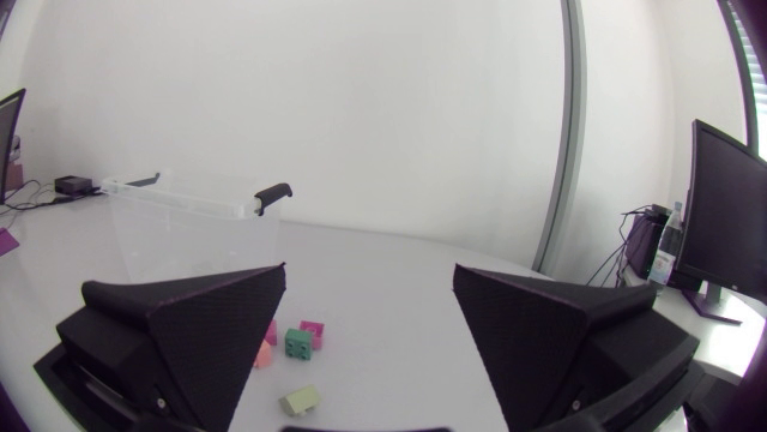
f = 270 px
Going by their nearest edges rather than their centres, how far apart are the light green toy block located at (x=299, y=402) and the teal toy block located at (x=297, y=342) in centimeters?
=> 7.1 centimetres
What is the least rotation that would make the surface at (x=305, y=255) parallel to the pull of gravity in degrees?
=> 90°
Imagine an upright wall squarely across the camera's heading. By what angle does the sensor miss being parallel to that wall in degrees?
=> 14°
